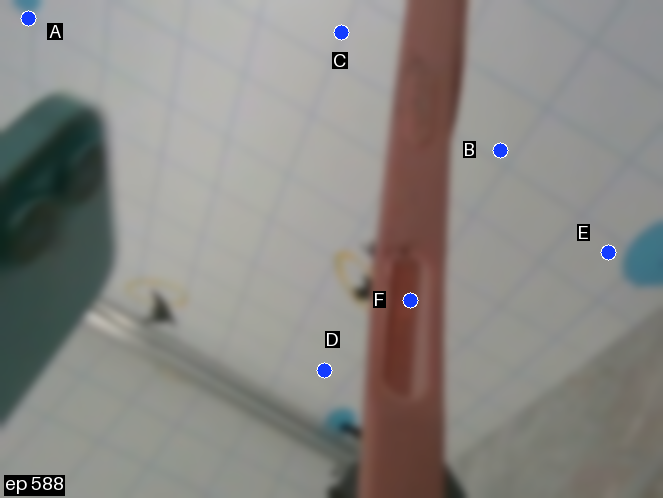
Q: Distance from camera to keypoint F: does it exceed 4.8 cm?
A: Yes
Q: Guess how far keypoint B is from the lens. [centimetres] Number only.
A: 49.1
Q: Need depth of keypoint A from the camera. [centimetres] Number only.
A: 61.8
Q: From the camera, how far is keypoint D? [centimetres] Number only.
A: 79.7
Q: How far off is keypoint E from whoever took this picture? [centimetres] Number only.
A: 50.4
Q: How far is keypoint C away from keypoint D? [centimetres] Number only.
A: 46.8
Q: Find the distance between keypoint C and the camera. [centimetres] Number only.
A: 48.9
